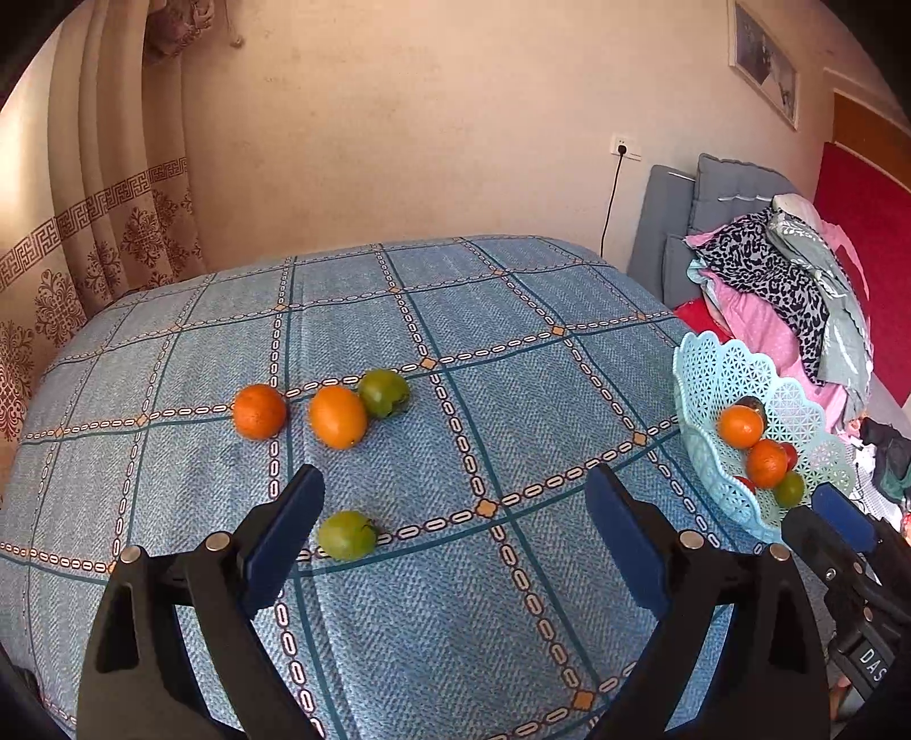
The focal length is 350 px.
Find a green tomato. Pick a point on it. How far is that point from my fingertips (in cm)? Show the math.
Where the fingertips would meet: at (450, 465), depth ≈ 13.1 cm
Green tomato: at (385, 393), depth ≈ 22.3 cm
Forward = object depth - fingertip depth = 22.3 - 13.1 = 9.2 cm
Right of the fingertips ≈ -4.2 cm
Down from the fingertips ≈ -2.2 cm
Total distance = sqrt(forward^2 + right^2 + down^2) = sqrt(9.2^2 + (-4.2)^2 + (-2.2)^2) = 10.3 cm
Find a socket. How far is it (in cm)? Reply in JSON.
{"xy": [624, 149], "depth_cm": 104.6}
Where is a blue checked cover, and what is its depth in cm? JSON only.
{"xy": [456, 627], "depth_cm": 13.9}
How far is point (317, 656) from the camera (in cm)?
11.9
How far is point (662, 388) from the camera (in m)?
0.268
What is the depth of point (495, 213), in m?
1.115
